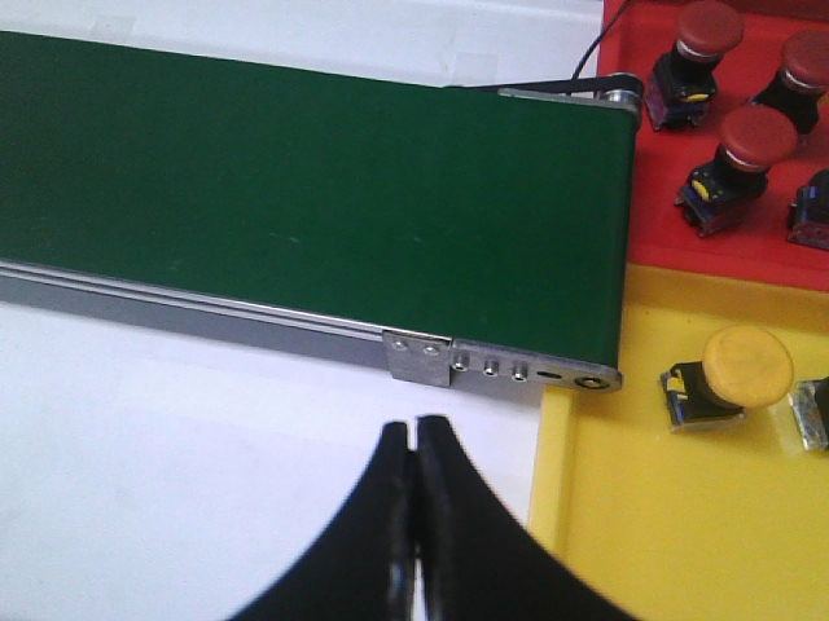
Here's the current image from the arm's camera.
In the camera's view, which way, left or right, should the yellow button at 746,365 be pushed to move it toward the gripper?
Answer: left
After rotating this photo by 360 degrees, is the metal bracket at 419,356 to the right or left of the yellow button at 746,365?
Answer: left
